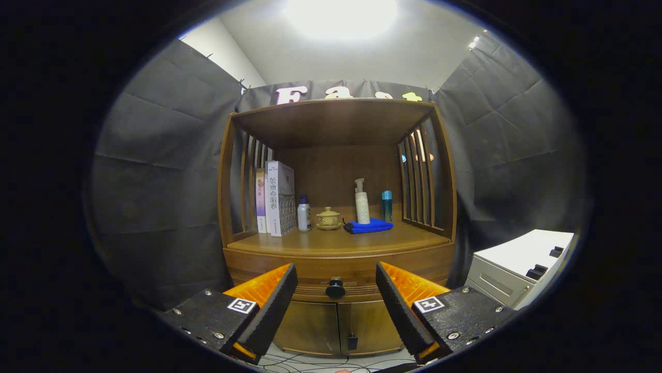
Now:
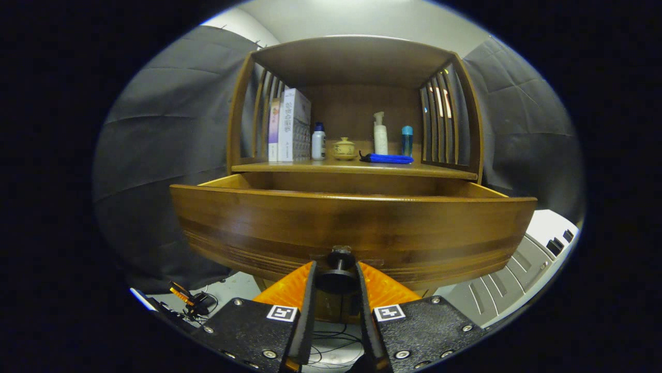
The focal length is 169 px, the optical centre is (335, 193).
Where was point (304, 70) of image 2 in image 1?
[286, 135]
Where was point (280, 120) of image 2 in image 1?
[265, 195]
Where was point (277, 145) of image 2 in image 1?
[265, 219]
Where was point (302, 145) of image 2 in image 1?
[288, 217]
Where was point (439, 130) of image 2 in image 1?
[417, 187]
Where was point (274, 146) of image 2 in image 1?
[263, 220]
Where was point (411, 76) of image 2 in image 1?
[389, 134]
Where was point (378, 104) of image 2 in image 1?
[358, 165]
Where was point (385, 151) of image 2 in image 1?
[366, 218]
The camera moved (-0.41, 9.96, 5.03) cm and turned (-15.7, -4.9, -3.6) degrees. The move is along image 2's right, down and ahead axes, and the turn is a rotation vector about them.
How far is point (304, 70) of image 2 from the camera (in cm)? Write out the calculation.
Same point in image 1: (286, 135)
Lens distortion: too large to triangulate
Estimated depth ~ 42.1 cm
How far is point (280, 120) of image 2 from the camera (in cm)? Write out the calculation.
Same point in image 1: (265, 195)
Lens distortion: too large to triangulate
Estimated depth ~ 44.7 cm
